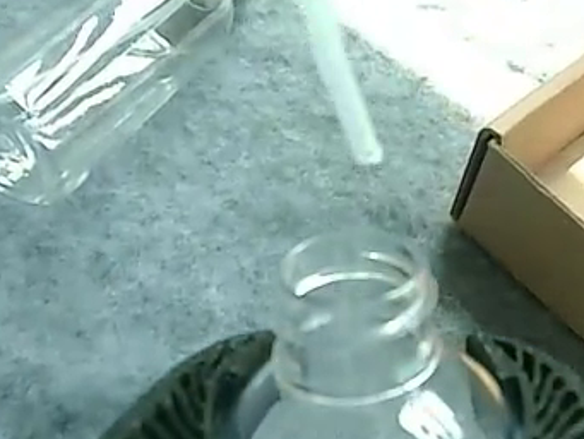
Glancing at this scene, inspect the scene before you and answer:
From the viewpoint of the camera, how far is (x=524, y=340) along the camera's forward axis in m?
0.212

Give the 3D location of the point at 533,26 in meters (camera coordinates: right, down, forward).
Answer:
(0.095, -0.077, 0.295)

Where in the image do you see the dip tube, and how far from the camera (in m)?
(324, 43), 0.280 m

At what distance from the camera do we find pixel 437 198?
0.240m

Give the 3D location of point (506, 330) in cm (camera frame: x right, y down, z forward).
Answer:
(6.0, 3.1, 21.3)

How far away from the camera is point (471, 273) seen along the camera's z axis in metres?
0.224

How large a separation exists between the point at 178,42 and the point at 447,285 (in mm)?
119

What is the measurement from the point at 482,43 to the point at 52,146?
0.513ft

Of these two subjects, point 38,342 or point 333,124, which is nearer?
point 38,342

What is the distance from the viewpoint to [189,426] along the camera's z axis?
10.2 cm

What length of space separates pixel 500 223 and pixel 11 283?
13.1 centimetres

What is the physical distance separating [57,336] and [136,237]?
0.113ft

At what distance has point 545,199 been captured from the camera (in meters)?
0.191

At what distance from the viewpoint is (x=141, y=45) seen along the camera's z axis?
9.56 inches

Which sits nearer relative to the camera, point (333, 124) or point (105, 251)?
point (105, 251)

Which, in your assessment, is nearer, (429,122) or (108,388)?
(108,388)

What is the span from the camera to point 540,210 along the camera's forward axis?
19.5 centimetres

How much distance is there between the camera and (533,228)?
0.658 feet
